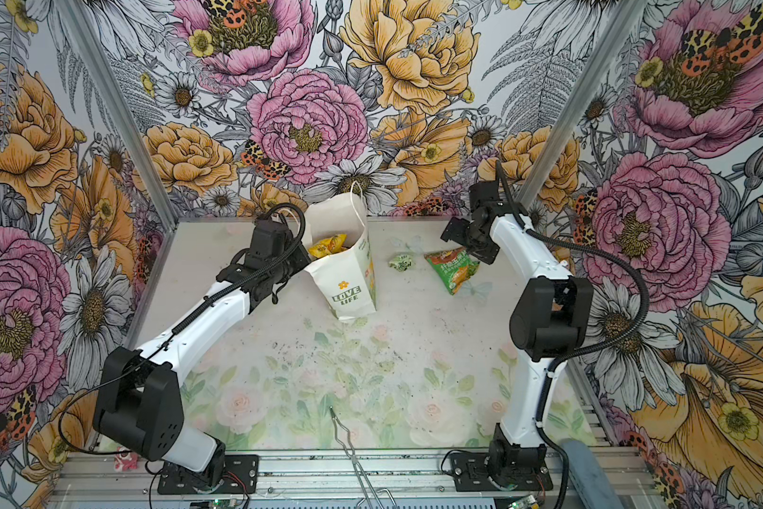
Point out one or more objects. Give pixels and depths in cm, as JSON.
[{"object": "aluminium front rail", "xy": [375, 489], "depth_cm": 74.2}]
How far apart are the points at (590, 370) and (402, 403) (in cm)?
51.3
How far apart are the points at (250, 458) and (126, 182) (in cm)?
78.9
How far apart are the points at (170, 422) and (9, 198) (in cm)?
51.5
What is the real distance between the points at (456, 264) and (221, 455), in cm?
76.5
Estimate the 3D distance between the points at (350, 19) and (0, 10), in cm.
65.7
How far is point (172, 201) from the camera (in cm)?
122.1
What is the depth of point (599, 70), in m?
0.866
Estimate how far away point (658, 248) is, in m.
0.739
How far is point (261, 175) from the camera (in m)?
1.139
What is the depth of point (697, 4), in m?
0.658
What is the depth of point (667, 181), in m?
0.716
